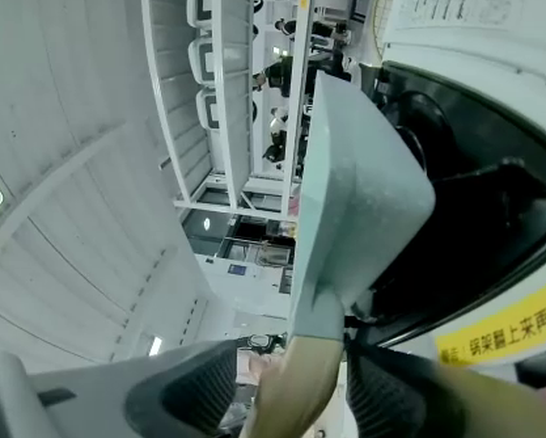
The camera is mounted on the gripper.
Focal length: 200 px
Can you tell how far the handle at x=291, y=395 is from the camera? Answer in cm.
5 centimeters
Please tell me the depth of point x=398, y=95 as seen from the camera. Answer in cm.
14 centimeters
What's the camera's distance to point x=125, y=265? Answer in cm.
211 centimeters
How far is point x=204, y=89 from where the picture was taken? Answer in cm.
123 centimeters
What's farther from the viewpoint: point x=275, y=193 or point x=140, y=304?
point x=275, y=193
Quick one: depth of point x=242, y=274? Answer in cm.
465 centimeters
